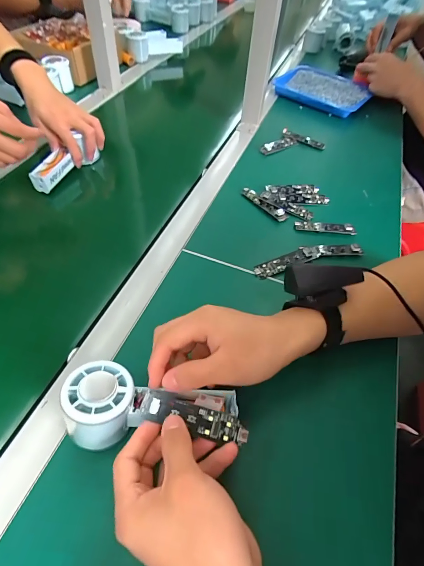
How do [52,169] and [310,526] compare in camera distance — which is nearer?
[310,526]

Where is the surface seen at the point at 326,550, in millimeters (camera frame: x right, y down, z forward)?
(97, 226, 275)

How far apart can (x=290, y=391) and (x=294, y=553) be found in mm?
137

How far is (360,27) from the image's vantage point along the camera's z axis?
118.4 centimetres

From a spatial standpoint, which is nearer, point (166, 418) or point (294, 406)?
point (166, 418)

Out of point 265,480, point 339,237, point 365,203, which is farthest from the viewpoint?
point 365,203

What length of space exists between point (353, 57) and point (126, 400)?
108.6cm

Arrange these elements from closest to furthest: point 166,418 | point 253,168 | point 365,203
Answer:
point 166,418 → point 365,203 → point 253,168

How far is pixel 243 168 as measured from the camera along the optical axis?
23.68 inches

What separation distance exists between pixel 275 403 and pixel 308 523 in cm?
10.6

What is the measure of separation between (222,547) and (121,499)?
77mm

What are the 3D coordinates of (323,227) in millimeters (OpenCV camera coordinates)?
(171, -85, 502)

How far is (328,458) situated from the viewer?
1.063ft

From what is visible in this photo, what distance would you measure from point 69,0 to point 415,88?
1047mm

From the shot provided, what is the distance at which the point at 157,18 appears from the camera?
1.065 meters

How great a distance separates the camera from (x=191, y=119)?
155.6 cm

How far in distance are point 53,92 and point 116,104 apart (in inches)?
10.94

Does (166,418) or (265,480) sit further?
(265,480)

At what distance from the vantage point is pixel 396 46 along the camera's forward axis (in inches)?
31.70

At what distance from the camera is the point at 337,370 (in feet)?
1.170

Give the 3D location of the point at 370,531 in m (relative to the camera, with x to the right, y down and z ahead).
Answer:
(0.138, 0.217, 0.283)

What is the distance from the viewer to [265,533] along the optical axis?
0.285 m

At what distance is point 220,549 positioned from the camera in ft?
0.623
